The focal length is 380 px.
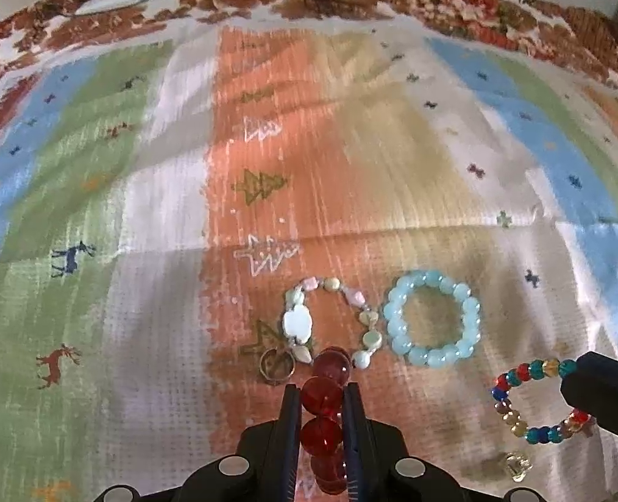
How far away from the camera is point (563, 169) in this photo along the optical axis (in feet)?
1.11

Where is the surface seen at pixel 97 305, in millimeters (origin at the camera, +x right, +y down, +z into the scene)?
(-134, 30, 209)

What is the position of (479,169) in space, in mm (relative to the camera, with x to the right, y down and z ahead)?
(153, -79, 313)

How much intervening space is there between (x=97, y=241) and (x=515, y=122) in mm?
443

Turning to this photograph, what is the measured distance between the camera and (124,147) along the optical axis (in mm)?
306

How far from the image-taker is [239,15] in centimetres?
52.9

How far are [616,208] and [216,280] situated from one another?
0.42m

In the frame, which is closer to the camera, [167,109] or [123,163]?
[123,163]

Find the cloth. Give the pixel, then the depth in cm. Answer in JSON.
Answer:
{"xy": [69, 208], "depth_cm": 25.7}

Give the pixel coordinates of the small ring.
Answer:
(275, 366)

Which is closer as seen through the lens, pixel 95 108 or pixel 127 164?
pixel 127 164

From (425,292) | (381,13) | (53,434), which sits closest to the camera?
(53,434)

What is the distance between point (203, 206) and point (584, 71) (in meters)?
0.89

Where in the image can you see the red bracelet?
(325, 422)

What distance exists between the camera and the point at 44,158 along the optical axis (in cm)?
29.9

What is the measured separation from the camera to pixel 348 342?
210 millimetres

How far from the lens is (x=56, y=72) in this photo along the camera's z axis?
420 millimetres

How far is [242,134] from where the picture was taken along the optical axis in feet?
1.04

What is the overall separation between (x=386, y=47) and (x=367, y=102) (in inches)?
6.85

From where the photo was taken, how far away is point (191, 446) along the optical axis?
0.16m
